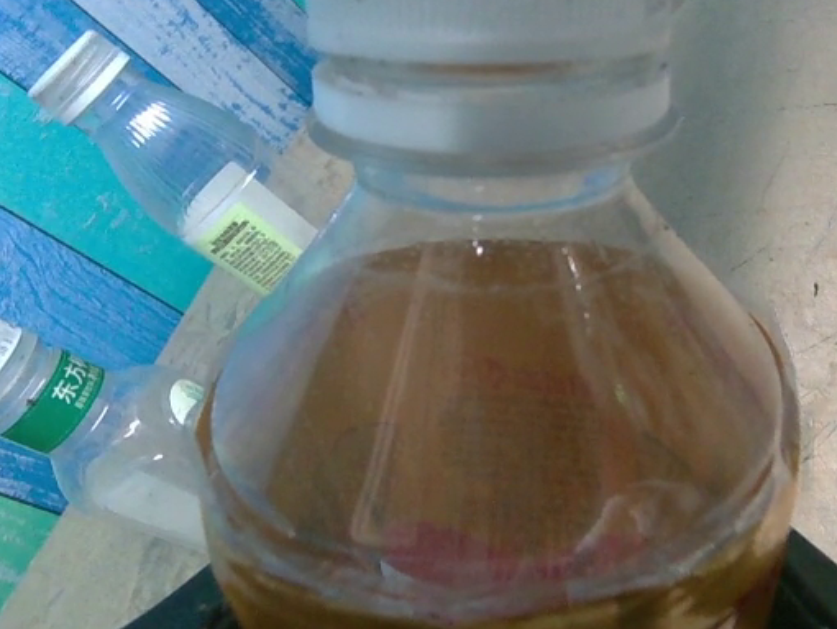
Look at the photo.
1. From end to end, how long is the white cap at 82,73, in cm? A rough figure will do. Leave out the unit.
4
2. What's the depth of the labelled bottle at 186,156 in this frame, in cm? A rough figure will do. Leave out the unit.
28
